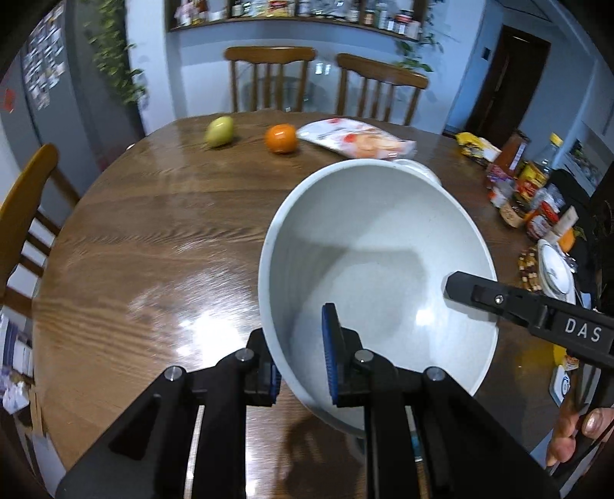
(1) Checking: how far is the table at pixel (153, 238) from my camera right now (cm)?
Solution: Around 28.3 cm.
(2) Estimate how far from the lens the spot at (437, 190) is. Give it in cm.
Solution: Around 12.7 cm.
(3) When you look at this photo, can you tell me which of the two, the big bowl at pixel (377, 269) or the bag at pixel (357, 140), is positioned farther away from the camera that took it?
Solution: The bag.
